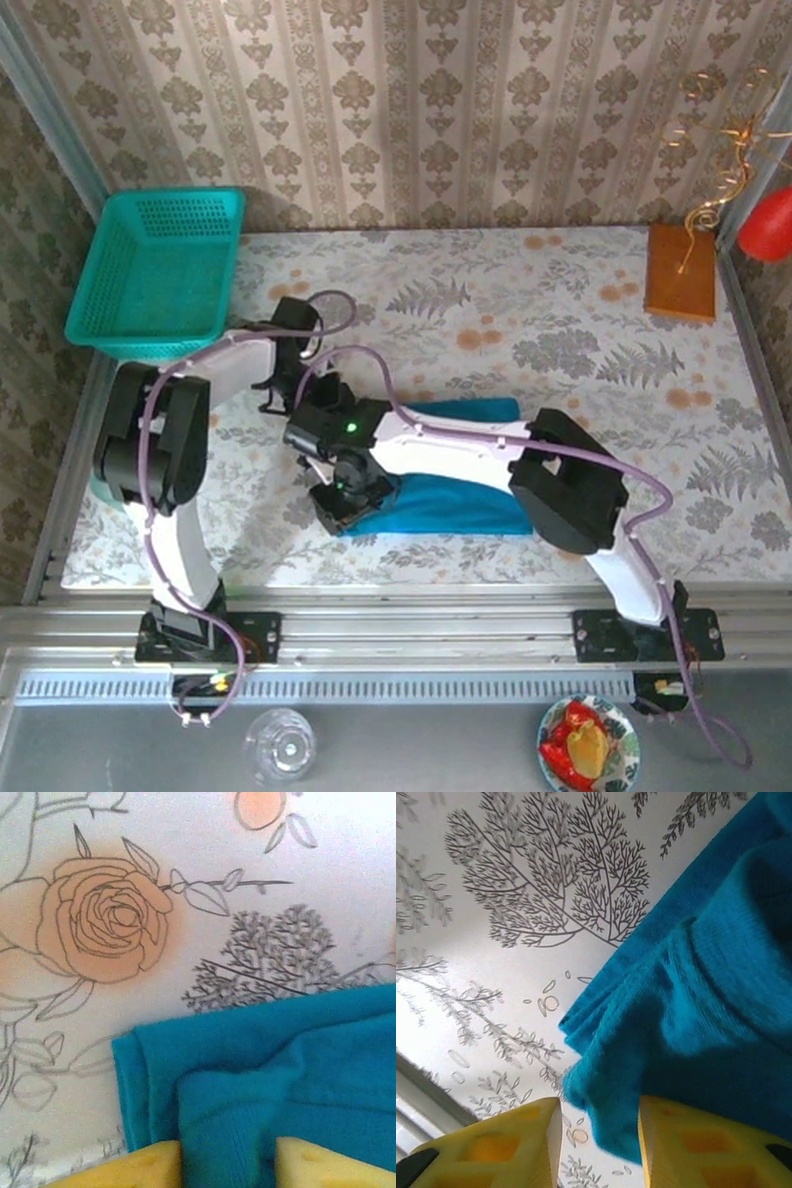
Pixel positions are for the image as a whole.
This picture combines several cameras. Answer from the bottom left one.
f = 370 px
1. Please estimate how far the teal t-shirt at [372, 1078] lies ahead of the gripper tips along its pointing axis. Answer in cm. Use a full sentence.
The gripper's remaining advance to be level with the teal t-shirt at [372, 1078] is 2.1 cm.
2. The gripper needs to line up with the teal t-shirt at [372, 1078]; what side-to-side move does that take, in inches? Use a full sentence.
To line the gripper up with the teal t-shirt at [372, 1078], it needs to move 1.7 in to the right.
